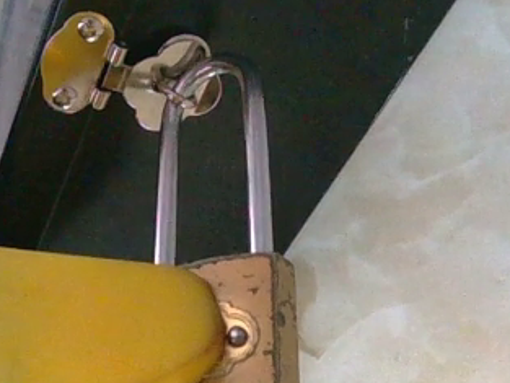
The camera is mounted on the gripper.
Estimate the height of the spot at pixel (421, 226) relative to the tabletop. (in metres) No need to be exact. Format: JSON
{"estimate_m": 0.00}
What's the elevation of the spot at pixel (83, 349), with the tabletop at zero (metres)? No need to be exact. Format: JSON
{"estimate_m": 0.08}
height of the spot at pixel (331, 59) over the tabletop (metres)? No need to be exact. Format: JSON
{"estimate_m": 0.02}
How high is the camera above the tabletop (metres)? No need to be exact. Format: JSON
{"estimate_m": 0.11}
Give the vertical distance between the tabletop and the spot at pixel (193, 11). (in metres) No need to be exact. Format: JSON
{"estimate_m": 0.06}
